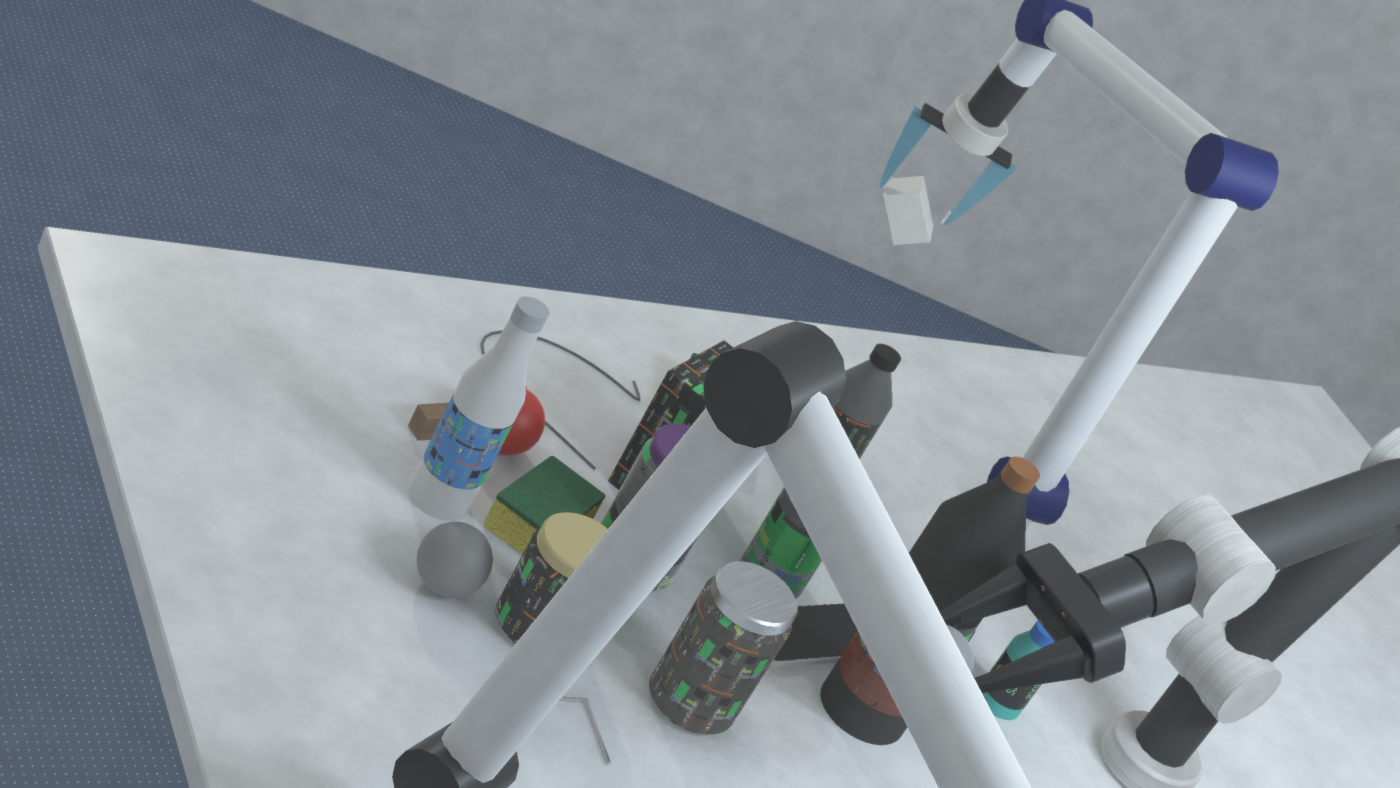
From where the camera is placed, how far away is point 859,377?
2.348m

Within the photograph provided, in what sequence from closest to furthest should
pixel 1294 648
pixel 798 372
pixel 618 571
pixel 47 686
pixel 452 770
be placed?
pixel 798 372
pixel 618 571
pixel 452 770
pixel 1294 648
pixel 47 686

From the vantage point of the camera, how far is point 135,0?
14.505ft

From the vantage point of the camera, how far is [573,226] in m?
4.477

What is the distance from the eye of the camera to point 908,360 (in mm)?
2716

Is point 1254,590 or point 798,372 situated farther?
point 1254,590

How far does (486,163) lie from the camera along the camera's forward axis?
452.0cm

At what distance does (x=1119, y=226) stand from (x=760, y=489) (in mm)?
2569

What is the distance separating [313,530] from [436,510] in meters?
0.129

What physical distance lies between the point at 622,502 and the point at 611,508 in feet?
0.081

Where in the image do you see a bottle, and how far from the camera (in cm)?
(478, 419), 204.4 cm

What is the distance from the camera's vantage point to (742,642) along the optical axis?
1.963 metres

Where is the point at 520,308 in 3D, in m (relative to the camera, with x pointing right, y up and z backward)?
(-0.156, 0.074, -2.000)

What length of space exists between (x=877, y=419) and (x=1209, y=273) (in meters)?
2.627

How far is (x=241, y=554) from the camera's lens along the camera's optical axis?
1.956 meters

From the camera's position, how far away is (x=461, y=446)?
2.061m

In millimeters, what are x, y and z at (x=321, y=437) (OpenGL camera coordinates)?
(-349, -40, -2126)

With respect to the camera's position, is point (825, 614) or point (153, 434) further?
point (825, 614)
